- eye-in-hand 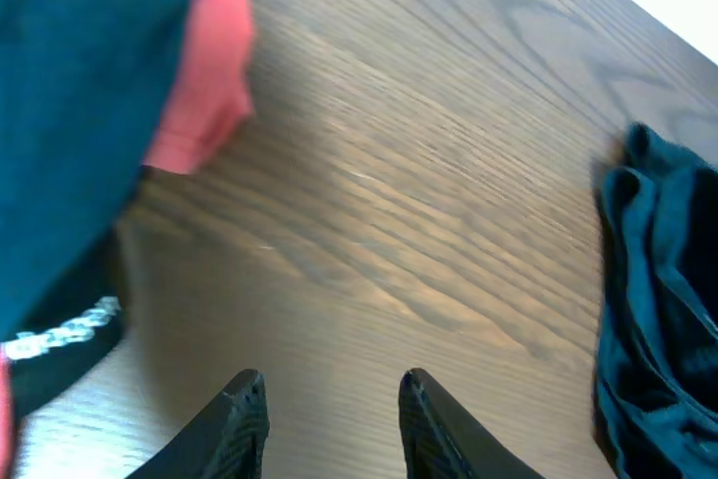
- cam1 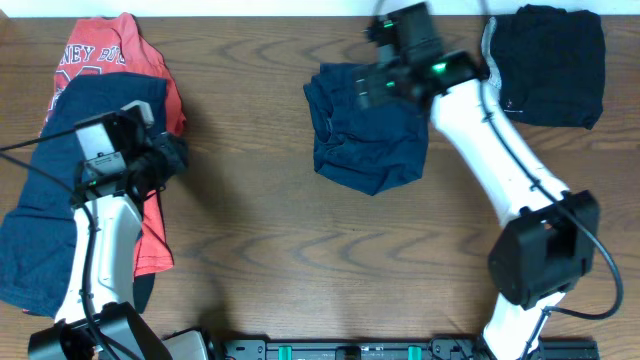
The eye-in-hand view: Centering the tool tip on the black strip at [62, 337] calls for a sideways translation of 100mm left.
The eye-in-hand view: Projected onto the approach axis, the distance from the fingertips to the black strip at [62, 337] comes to 56mm.
